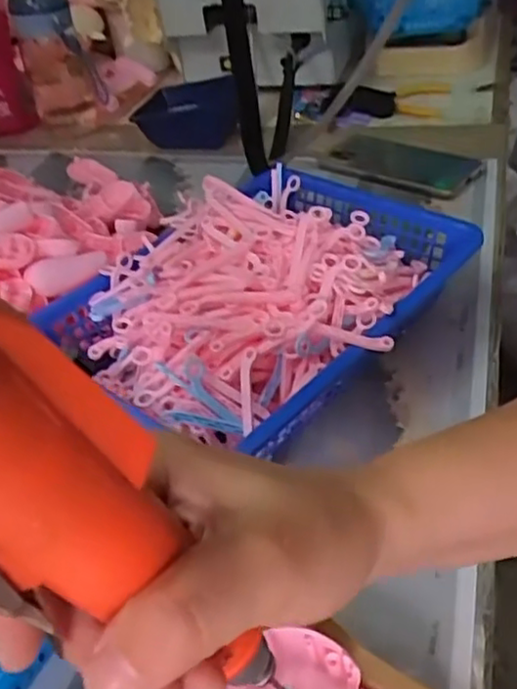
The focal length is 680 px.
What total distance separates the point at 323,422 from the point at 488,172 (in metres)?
0.375

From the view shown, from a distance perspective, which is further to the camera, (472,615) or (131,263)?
(131,263)

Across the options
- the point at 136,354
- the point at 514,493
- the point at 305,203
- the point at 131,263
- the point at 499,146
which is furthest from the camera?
the point at 499,146

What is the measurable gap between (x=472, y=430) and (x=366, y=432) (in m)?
0.174

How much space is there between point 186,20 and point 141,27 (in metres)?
0.124

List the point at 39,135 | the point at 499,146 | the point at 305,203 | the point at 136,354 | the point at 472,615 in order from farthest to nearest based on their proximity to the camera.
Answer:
1. the point at 39,135
2. the point at 499,146
3. the point at 305,203
4. the point at 136,354
5. the point at 472,615

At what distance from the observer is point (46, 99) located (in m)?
0.860

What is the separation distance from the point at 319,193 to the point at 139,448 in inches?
18.14

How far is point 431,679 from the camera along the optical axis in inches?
12.28

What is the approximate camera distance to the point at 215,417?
0.411 m

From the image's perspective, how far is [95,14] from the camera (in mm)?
926

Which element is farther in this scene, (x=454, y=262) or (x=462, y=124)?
(x=462, y=124)

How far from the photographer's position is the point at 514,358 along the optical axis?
1.303m

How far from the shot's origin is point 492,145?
727 millimetres

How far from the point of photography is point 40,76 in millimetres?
847

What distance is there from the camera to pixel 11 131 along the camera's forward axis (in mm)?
877

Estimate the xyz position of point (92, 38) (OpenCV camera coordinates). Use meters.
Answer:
(-0.221, -0.406, 0.932)

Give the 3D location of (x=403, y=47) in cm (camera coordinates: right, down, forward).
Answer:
(18.3, -37.5, 86.9)

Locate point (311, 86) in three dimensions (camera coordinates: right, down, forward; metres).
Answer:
(0.068, -0.330, 0.883)

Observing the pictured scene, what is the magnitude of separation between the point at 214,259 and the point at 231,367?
86mm

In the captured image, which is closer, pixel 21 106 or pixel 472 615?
pixel 472 615

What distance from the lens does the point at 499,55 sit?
914 millimetres

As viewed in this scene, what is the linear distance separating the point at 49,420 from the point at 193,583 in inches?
2.22
